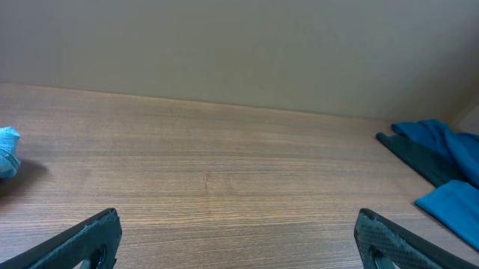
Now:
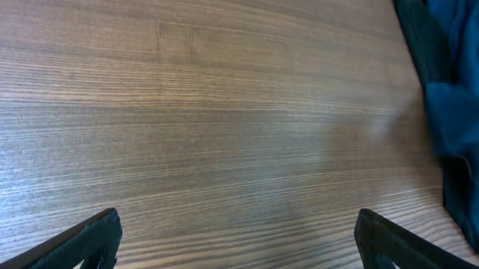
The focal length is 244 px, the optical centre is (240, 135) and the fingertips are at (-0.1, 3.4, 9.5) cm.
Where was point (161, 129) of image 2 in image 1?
[212, 242]
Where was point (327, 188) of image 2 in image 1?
out of view
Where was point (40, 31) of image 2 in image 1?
[133, 185]
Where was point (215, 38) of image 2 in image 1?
[245, 178]
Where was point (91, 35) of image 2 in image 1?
[163, 184]
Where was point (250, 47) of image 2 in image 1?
[272, 180]
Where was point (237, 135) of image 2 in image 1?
[276, 244]
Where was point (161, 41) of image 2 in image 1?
[207, 183]
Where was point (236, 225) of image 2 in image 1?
out of view
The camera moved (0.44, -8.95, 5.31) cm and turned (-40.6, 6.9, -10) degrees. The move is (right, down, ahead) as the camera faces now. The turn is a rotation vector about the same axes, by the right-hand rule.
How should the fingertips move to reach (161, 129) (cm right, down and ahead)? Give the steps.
In image 1: (212, 242)
Lens distortion: small
Corrected for the turn = (212, 242) rotated by (40.6, -6.9, 10) degrees = (180, 53)
Shift in y = 53 − 129 = -76 px
Pixels from centre = 53 − 135 = -82 px
Depth = (focal length × move down − pixels from centre × move ahead) / shift = (244 × (-8.95) − (-82) × 5.31) / (-76) = (-2183.8 − (-435.42)) / (-76) = -1748.38 / (-76) = 23.0 cm
Right of the camera = (x − centre x) × depth / focal length = (161 − 240) × 23.0 / 244 = -7.4 cm
Down from the camera = (y − centre y) × depth / focal length = (129 − 135) × 23.0 / 244 = -0.6 cm
From the fingertips = (right, down, depth) − fingertips = (-7.4, -0.6, 23.0) − (-0.1, 3.4, 9.5) = (-7.3, -4.0, 13.5) cm
Between the fingers? no
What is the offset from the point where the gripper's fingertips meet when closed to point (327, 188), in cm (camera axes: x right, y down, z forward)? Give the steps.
In image 1: out of view, so can't triangulate
Estimated depth ≈ 28.9 cm
Right of the camera ≈ 10.4 cm
Down from the camera ≈ 6.4 cm
From the fingertips = (right, down, depth) − fingertips = (10.4, 6.4, 28.9) − (-0.1, 3.4, 9.5) = (10.5, 3.0, 19.4) cm
Between the fingers? no
